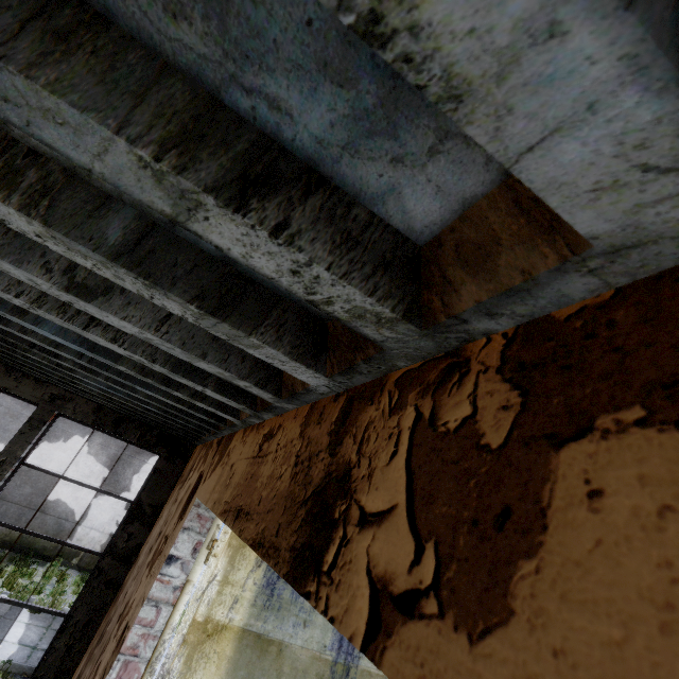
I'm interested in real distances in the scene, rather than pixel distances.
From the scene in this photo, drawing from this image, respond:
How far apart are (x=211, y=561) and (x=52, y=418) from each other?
14.0 ft

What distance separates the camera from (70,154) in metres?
0.68

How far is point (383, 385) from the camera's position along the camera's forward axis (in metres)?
1.02

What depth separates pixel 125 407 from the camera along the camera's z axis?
489 cm

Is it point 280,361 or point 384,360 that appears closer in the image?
point 384,360

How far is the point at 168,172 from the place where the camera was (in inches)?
24.8

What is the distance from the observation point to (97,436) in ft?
44.3

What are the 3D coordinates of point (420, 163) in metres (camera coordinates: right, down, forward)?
(0.15, -0.33, 0.63)

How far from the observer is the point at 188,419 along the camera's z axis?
11.4 ft

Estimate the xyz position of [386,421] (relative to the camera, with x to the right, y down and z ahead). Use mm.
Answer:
(126, 219, 904)

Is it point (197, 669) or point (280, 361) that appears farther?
point (197, 669)

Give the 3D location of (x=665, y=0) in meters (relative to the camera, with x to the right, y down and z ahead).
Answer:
(0.29, -0.31, 0.31)

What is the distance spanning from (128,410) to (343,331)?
4.97 metres

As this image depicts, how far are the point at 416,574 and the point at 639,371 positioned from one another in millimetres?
458

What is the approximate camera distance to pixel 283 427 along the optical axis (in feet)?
5.75

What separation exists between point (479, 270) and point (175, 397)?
2826 millimetres

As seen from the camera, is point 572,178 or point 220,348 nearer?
point 572,178

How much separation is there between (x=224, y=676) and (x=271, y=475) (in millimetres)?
2475

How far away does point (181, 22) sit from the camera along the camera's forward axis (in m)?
0.56

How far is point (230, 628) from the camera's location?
283cm

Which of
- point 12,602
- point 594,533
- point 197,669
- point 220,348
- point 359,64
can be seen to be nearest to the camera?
point 594,533

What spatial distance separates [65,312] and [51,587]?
13.4m

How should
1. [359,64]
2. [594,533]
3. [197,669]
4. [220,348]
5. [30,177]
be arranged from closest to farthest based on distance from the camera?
[594,533]
[359,64]
[30,177]
[220,348]
[197,669]
